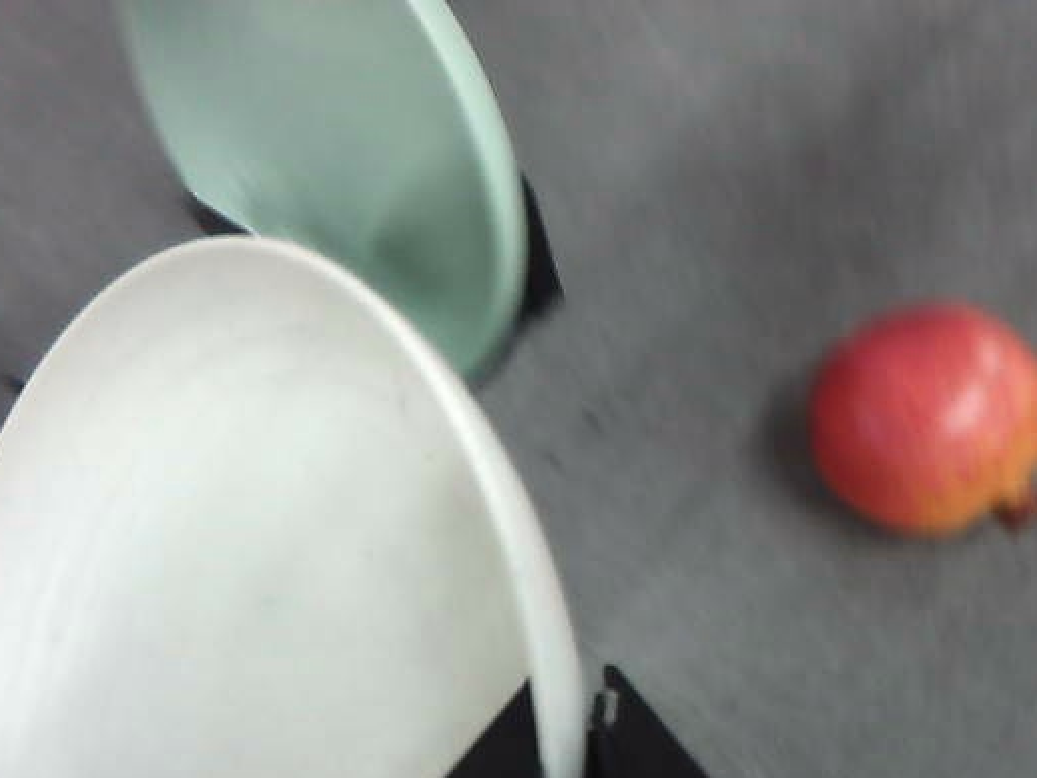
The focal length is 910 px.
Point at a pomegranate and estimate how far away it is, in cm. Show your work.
Position in the image: (935, 402)
Endpoints: (933, 303), (933, 534)
Size in the image = 534 - 303 = 231 px
True size ≈ 7.8 cm
Depth = focal length * true size / size in the image = 910 * 7.8 / 231 = 30.7 cm
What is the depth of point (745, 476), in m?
0.36
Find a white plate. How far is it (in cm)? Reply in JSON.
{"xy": [249, 590], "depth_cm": 17.3}
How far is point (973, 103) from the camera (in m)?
0.41
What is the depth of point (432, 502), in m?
0.14
